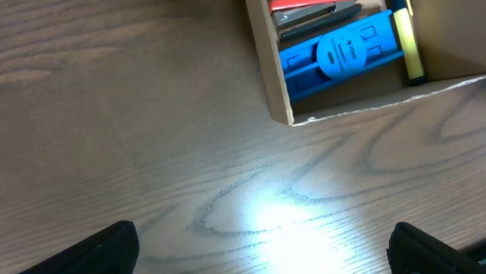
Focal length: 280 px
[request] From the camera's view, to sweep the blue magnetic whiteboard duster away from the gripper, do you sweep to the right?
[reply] yes
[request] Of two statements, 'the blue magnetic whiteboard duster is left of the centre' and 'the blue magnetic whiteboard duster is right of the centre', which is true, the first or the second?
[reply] the second
